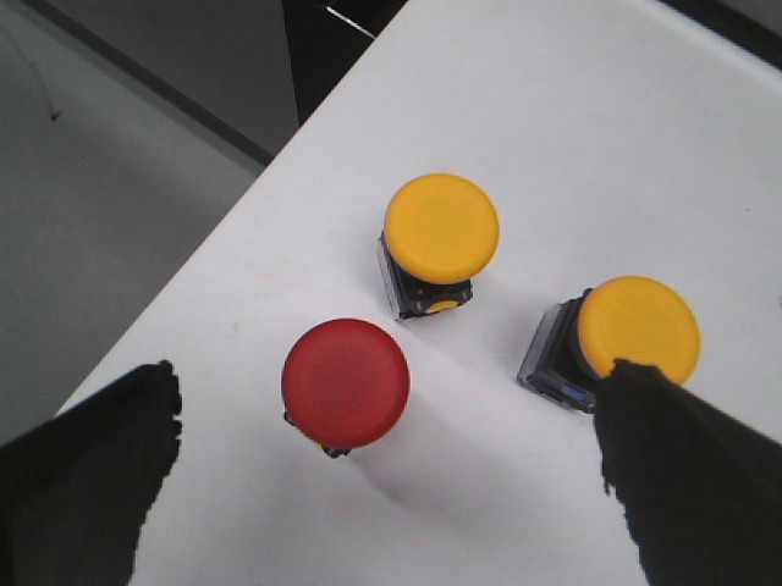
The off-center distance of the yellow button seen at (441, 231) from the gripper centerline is 0.017 metres right.
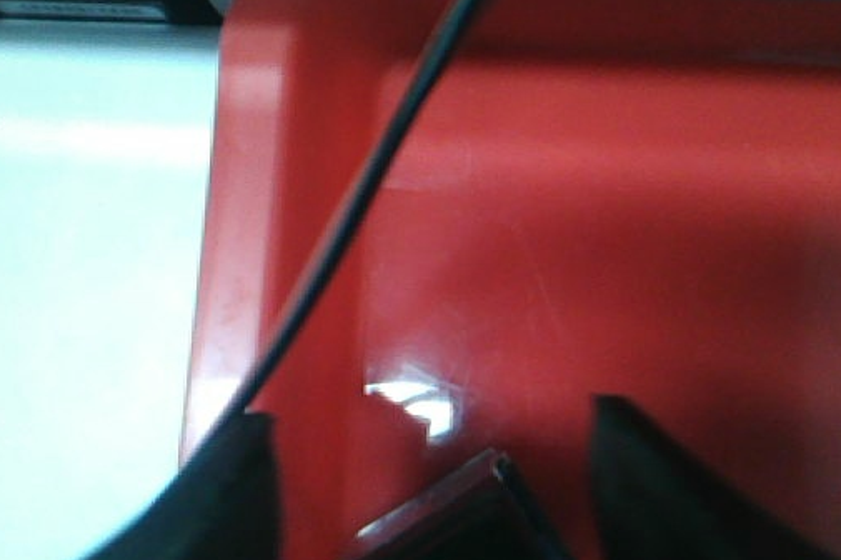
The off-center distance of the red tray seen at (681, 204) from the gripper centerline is 0.050 metres right.
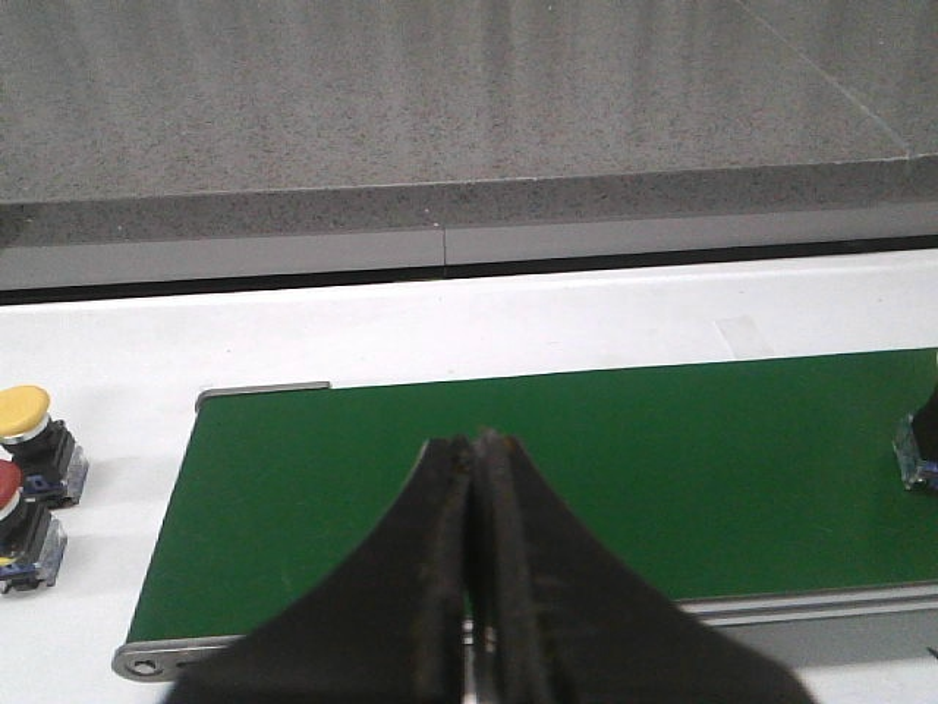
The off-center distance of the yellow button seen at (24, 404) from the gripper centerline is 0.252 metres left.
